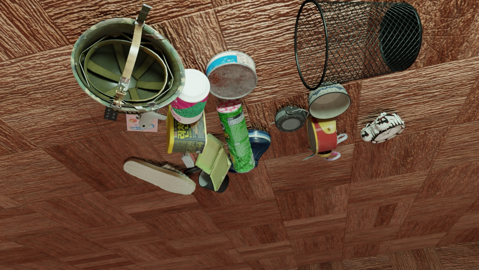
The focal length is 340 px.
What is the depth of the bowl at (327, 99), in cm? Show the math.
Endpoints: (308, 100), (350, 100)
Actual size ≈ 11.9 cm
Apparent size = 350 - 308 = 42 px
Distance = focal length × actual size / apparent size = 340 × 11.9 / 42 = 96.3 cm
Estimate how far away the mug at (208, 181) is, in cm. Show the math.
Endpoints: (198, 179), (228, 184)
Actual size ≈ 11.6 cm
Apparent size = √((228 - 198)² + (184 - 179)²) = 30 px
Distance = focal length × actual size / apparent size = 340 × 11.6 / 30 = 131.5 cm
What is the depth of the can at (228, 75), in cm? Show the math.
Endpoints: (205, 75), (256, 75)
Actual size ≈ 12.8 cm
Apparent size = 256 - 205 = 51 px
Distance = focal length × actual size / apparent size = 340 × 12.8 / 51 = 85.3 cm
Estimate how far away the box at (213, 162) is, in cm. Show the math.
Endpoints: (208, 133), (216, 191)
Actual size ≈ 19.5 cm
Apparent size = √((216 - 208)² + (191 - 133)²) = 59 px
Distance = focal length × actual size / apparent size = 340 × 19.5 / 59 = 112.4 cm
